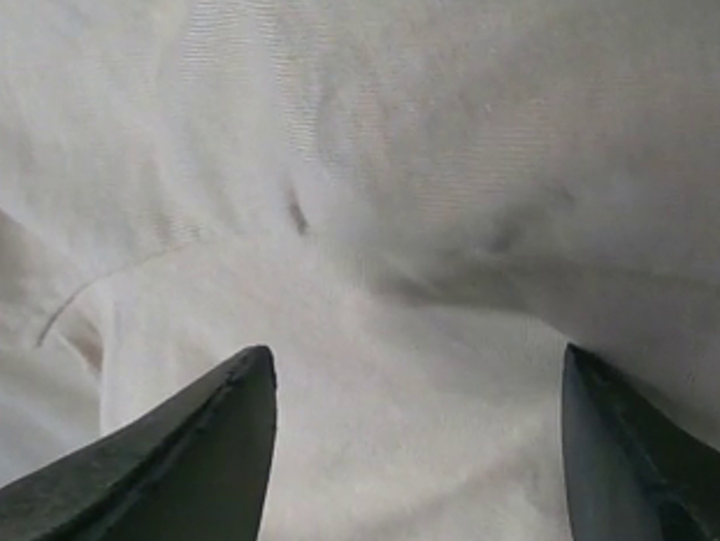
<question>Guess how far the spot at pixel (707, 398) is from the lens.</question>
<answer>134 mm.</answer>
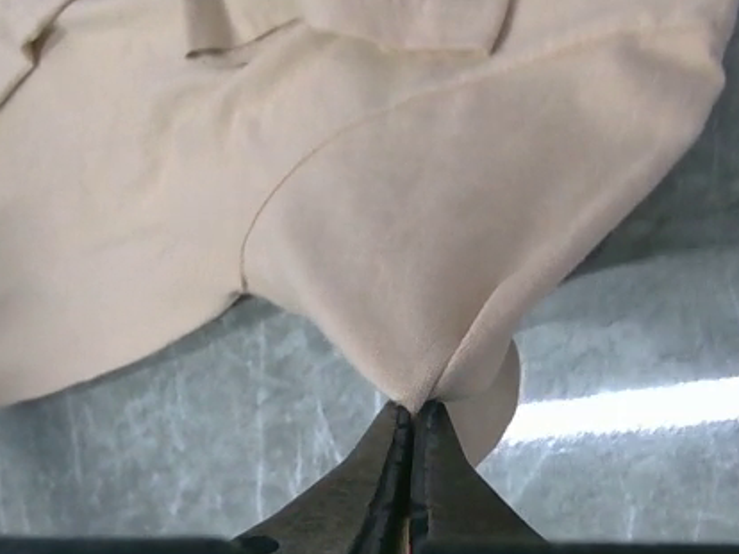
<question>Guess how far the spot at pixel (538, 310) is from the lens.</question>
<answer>268 mm.</answer>
